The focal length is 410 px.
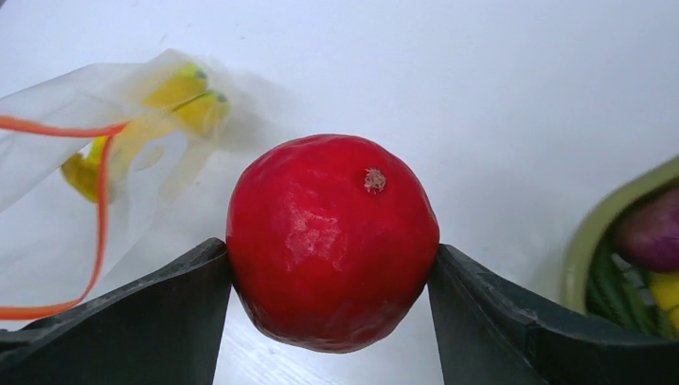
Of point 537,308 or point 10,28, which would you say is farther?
point 10,28

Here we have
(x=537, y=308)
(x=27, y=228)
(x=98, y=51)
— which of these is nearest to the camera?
(x=537, y=308)

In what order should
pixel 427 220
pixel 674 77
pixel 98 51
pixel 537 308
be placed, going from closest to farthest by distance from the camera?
pixel 537 308 < pixel 427 220 < pixel 674 77 < pixel 98 51

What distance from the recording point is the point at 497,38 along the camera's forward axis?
1.361 feet

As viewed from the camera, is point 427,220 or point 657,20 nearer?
point 427,220

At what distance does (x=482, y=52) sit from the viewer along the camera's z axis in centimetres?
41.4

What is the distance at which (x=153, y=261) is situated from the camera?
42.2 cm

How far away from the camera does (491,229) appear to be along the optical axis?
0.368 meters

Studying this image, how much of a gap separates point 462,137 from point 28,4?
1.973 feet

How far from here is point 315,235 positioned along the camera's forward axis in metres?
0.108

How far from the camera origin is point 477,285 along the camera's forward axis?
0.099 m

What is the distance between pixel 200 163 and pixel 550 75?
366 mm

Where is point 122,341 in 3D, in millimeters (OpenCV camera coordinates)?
(-39, 27, 71)

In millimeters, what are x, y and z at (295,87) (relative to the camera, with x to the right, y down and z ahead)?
(-47, -113, 444)

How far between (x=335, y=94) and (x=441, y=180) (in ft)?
0.471

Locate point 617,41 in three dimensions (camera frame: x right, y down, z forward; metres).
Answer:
(0.267, -0.145, 0.391)

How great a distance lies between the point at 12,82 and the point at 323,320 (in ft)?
2.012

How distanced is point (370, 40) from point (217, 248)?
1.204ft

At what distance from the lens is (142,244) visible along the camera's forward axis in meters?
0.430

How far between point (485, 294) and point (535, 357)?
0.94 inches

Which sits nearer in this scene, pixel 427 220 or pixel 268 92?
pixel 427 220

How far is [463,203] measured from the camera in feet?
1.244

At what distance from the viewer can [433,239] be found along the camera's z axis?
0.417ft
